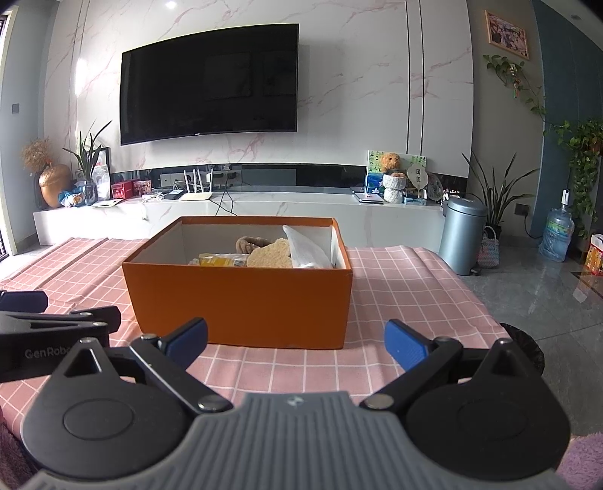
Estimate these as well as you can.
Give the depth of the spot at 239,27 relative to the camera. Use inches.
49 inches
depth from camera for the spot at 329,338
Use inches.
14 inches
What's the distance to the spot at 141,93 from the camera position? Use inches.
56 inches
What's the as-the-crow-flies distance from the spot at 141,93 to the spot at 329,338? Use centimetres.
191 centimetres
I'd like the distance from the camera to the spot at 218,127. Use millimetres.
1522 millimetres
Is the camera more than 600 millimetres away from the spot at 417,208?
yep
